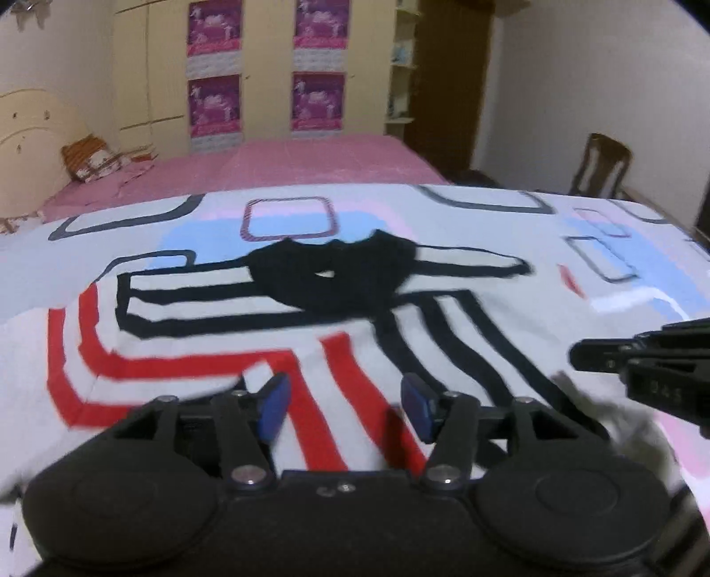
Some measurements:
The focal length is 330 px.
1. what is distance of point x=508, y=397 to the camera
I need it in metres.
The depth is 0.183 metres.
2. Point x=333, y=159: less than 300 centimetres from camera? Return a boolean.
True
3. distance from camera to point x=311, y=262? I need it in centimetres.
29.0 centimetres or so.
